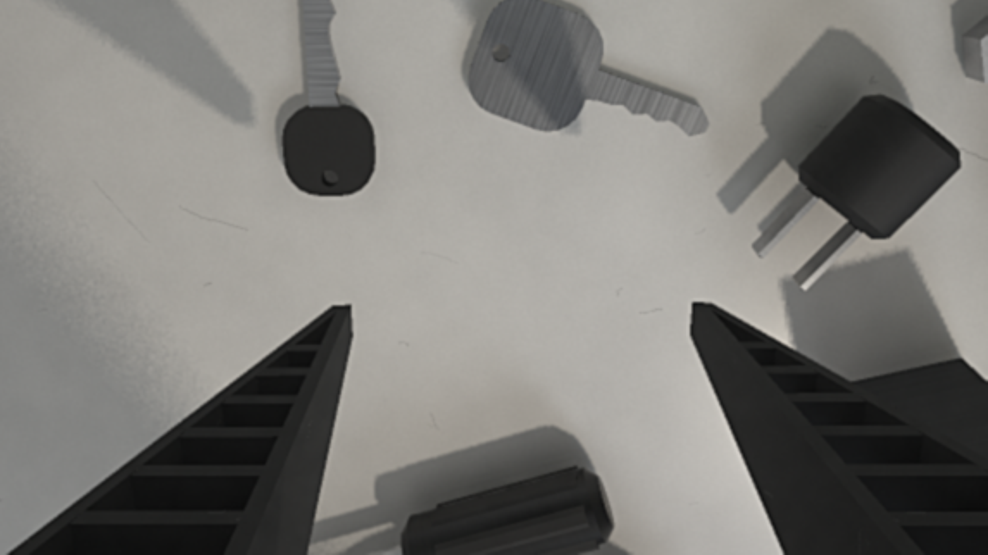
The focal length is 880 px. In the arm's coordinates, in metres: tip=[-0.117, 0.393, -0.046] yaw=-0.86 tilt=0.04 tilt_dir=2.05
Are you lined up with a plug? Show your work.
Plug: pixel (866, 178)
Going straight down, the gripper lands at: (517, 243)
Gap right in the picture ≈ 0.071 m
Gap up in the picture ≈ 0.023 m
Picture right, in the arm's axes = (cos(yaw), sin(yaw)) = (cos(-0.86), sin(-0.86)) = (0.652, -0.758)
Picture up, in the arm's axes = (-sin(yaw), cos(yaw)) = (0.758, 0.652)
Move = gap right · picture right + gap up · picture up = 0.071 · (0.652, -0.758) + 0.023 · (0.758, 0.652) = (0.064, -0.039) m
Goal = tip + move = (-0.117, 0.393) + (0.064, -0.039) = (-0.053, 0.354) m
Distance to move = √(0.064² + (-0.039)²) = 0.075 m
Lined up (within 0.02 m)? 0.075 ≥ 0.02, so no
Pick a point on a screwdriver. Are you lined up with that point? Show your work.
Screwdriver: pixel (516, 519)
Going straight down, the gripper lands at: (517, 243)
Gap right in the picture ≈ 0.000 m
Gap up in the picture ≈ -0.067 m
Picture right, in the arm's axes = (cos(yaw), sin(yaw)) = (cos(-0.86), sin(-0.86)) = (0.652, -0.758)
Picture up, in the arm's axes = (-sin(yaw), cos(yaw)) = (0.758, 0.652)
Move = gap right · picture right + gap up · picture up = 0.000 · (0.652, -0.758) + (-0.067) · (0.758, 0.652) = (-0.051, -0.044) m
Goal = tip + move = (-0.117, 0.393) + (-0.051, -0.044) = (-0.168, 0.349) m
Distance to move = √((-0.051)² + (-0.044)²) = 0.067 m
Lined up (within 0.02 m)? 0.067 ≥ 0.02, so no
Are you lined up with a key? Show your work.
Key: pixel (559, 71)
Going straight down, the gripper lands at: (517, 243)
Gap right in the picture ≈ 0.009 m
Gap up in the picture ≈ 0.042 m
Picture right, in the arm's axes = (cos(yaw), sin(yaw)) = (cos(-0.86), sin(-0.86)) = (0.652, -0.758)
Picture up, in the arm's axes = (-sin(yaw), cos(yaw)) = (0.758, 0.652)
Move = gap right · picture right + gap up · picture up = 0.009 · (0.652, -0.758) + 0.042 · (0.758, 0.652) = (0.038, 0.021) m
Goal = tip + move = (-0.117, 0.393) + (0.038, 0.021) = (-0.079, 0.414) m
Distance to move = √(0.038² + 0.021²) = 0.043 m
Lined up (within 0.02 m)? 0.043 ≥ 0.02, so no
